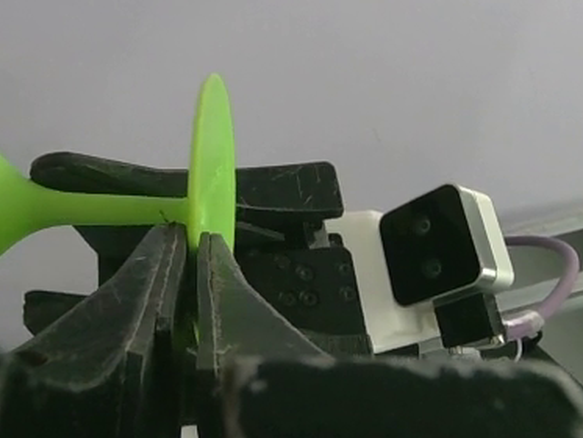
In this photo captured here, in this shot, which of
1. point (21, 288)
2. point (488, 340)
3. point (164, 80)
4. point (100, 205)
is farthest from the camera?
point (21, 288)

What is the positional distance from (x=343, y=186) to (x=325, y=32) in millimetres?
205

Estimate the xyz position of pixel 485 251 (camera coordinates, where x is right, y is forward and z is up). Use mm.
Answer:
(74, 250, -12)

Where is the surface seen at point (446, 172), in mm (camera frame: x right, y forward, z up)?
(198, 818, 61)

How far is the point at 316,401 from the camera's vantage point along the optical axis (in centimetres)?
3.3

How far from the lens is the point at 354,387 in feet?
0.112

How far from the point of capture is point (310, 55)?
2.266ft

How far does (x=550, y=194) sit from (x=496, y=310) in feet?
2.201

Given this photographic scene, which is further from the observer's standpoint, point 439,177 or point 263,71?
point 439,177

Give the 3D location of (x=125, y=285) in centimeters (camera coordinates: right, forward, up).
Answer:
(-2.8, 10.2, -1.1)

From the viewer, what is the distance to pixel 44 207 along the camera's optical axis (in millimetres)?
166

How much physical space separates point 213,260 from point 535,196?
0.826 m

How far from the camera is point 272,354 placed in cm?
7.7

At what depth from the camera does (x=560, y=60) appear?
0.763 m

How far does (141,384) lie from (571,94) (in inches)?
32.64

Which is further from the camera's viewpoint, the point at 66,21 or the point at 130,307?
the point at 66,21

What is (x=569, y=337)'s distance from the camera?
277.2 centimetres

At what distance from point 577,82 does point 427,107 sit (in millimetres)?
190

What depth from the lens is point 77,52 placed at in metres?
0.621

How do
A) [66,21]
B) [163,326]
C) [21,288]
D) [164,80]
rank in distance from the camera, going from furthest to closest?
[21,288] > [164,80] > [66,21] > [163,326]

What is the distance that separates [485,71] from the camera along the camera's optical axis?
749mm

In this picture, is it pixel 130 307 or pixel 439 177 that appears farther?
pixel 439 177
